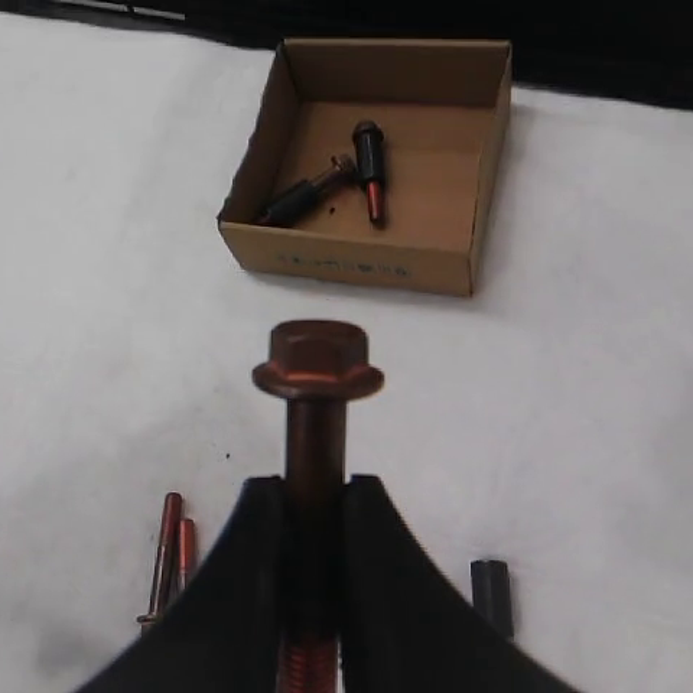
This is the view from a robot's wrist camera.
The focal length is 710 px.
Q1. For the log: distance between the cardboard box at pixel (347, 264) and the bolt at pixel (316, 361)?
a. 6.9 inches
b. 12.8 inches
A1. b. 12.8 inches

